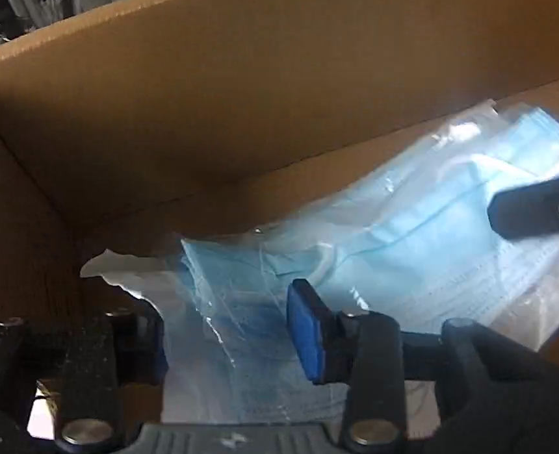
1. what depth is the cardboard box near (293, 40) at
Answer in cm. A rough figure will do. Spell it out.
nineteen centimetres
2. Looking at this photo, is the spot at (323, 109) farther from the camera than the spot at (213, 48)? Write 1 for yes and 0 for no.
1
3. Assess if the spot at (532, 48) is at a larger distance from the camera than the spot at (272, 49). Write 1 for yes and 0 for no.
1
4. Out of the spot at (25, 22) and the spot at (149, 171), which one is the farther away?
the spot at (25, 22)
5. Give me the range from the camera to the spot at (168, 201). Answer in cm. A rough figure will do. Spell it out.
twenty-four centimetres
